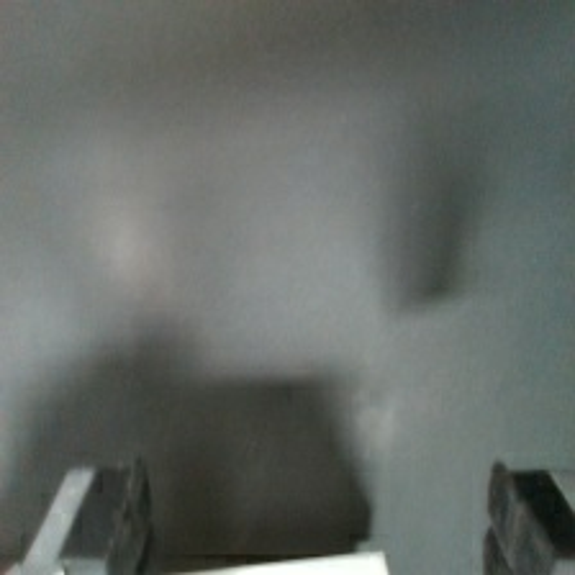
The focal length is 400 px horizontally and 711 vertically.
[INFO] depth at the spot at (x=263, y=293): 9.2 cm
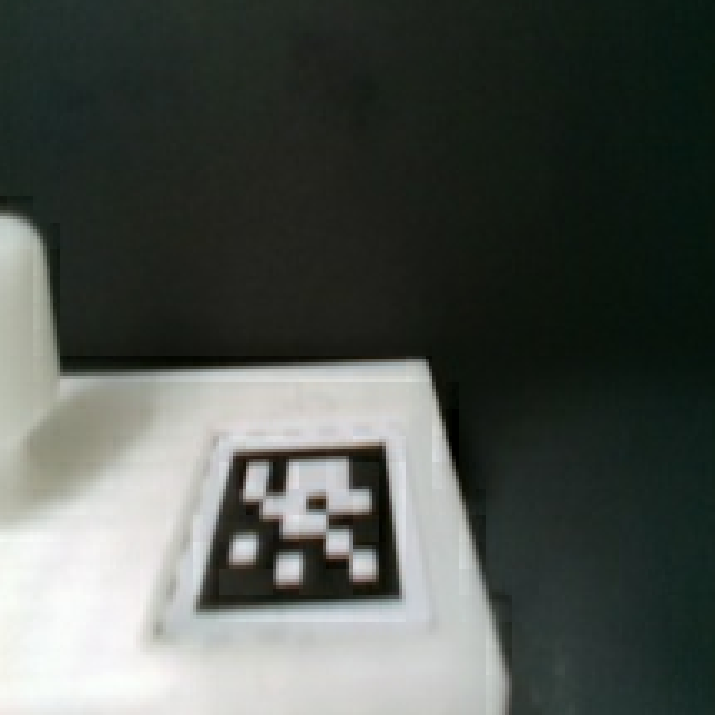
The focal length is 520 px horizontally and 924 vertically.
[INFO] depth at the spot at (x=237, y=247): 8.6 cm
